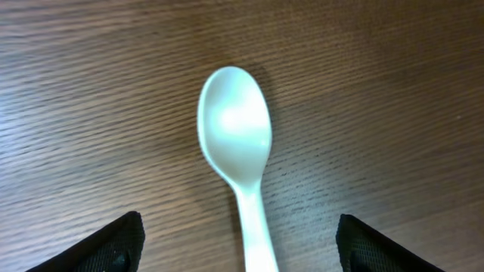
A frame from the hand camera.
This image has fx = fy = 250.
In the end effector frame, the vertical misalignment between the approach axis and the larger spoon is 35 mm up.
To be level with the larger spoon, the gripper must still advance 27 mm.
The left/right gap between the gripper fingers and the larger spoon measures 3 mm to the left.
